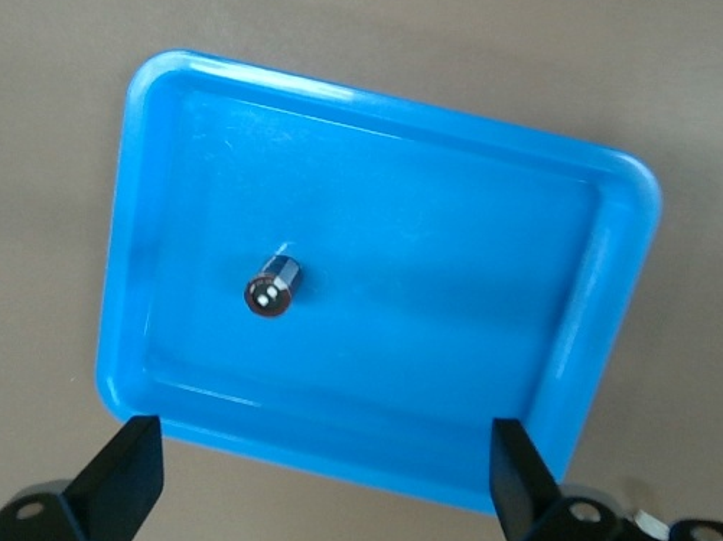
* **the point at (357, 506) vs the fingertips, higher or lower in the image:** Lower.
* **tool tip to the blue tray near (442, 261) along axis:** 9 in.
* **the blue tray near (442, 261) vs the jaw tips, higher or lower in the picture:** Higher.
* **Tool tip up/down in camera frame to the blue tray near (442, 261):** Up.
